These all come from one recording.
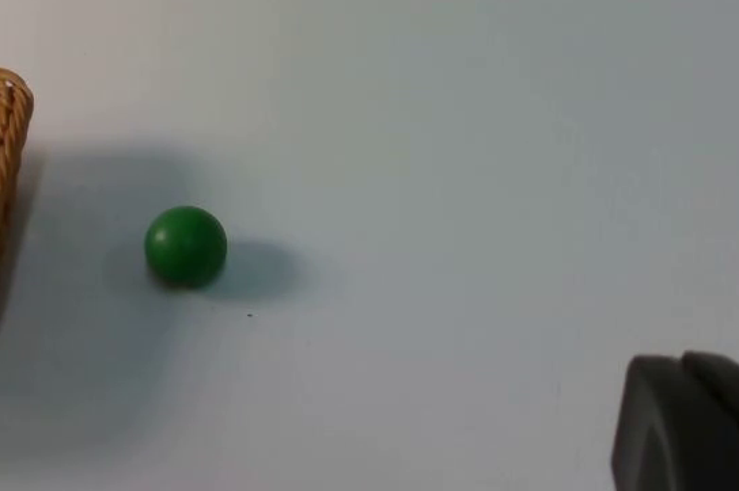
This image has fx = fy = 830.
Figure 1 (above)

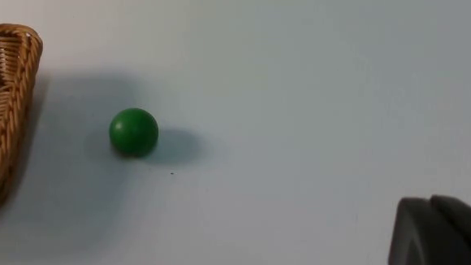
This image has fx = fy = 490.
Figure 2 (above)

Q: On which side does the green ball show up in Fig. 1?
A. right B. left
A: B
